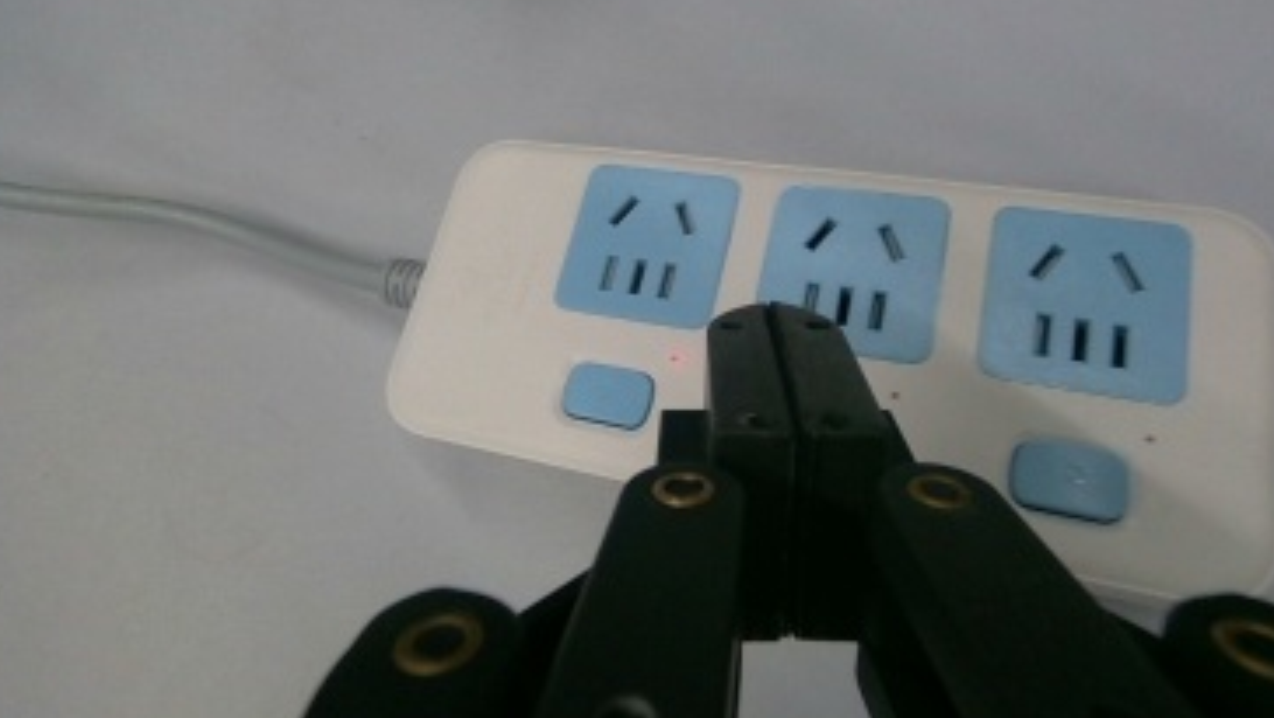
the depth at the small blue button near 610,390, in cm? 14.9 cm.
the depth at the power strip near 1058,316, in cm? 13.6 cm.
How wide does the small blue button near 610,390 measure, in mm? 11 mm.
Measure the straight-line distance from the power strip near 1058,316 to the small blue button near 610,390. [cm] 8.4 cm.
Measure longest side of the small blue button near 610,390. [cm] 1.7 cm.
